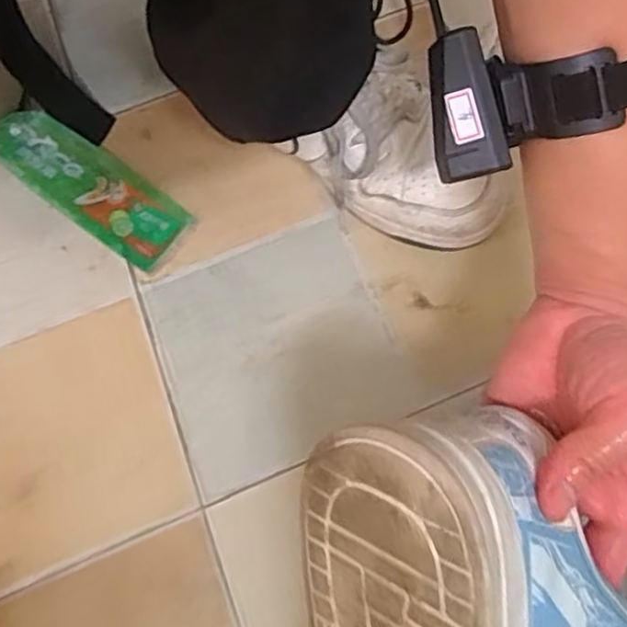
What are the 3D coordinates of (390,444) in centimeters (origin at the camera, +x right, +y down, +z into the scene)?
(2.9, 4.7, 27.7)

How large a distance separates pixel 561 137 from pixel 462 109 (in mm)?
46

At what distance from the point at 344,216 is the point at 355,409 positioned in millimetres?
135

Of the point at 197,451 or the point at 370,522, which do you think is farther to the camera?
the point at 197,451

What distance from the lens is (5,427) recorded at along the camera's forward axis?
19.15 inches

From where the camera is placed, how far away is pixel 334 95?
1.417 feet

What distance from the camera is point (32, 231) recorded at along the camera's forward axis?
1.706ft

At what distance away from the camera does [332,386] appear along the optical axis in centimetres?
47.6

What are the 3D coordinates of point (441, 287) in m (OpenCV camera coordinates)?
(0.089, -0.021, 0.493)

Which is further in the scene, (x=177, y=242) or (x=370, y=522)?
(x=177, y=242)

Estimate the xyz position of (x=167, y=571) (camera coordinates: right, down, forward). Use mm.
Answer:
(-86, 149, 460)

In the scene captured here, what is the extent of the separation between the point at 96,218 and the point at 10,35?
0.139m

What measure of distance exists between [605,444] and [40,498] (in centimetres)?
34.3

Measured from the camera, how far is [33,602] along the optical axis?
0.461 meters

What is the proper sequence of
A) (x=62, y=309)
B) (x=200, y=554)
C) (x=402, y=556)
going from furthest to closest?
(x=62, y=309) > (x=200, y=554) > (x=402, y=556)

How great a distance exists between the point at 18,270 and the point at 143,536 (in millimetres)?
202

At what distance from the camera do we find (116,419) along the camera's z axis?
0.488 m

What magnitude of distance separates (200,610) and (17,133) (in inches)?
13.67

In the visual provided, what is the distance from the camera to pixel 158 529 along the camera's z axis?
467 millimetres

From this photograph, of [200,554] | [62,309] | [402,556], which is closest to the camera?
[402,556]

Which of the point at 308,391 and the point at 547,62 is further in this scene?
the point at 308,391

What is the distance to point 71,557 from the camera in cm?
46.6

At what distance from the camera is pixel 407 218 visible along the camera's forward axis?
0.469 metres
